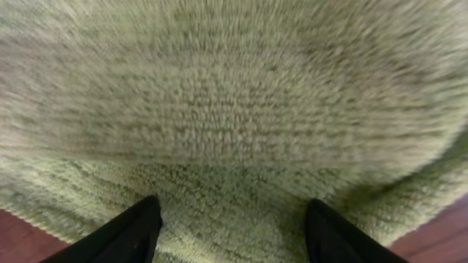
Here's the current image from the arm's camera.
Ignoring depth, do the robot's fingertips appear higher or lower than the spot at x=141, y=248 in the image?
higher
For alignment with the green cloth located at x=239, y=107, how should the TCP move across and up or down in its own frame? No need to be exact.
0.00 metres right, 0.05 metres up
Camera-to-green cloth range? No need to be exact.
about 0.08 metres
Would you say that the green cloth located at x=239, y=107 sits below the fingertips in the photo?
no
